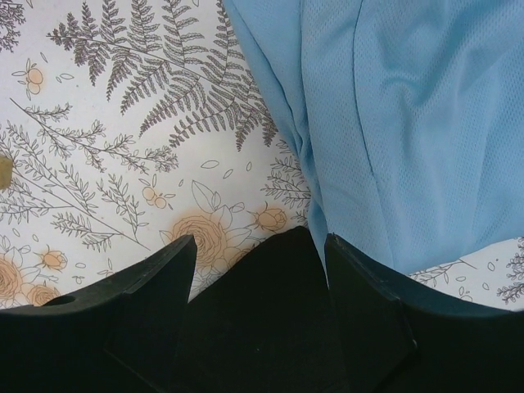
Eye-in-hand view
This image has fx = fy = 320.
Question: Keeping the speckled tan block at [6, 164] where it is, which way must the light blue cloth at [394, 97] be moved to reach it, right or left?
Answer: left

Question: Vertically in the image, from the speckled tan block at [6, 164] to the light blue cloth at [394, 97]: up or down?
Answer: up

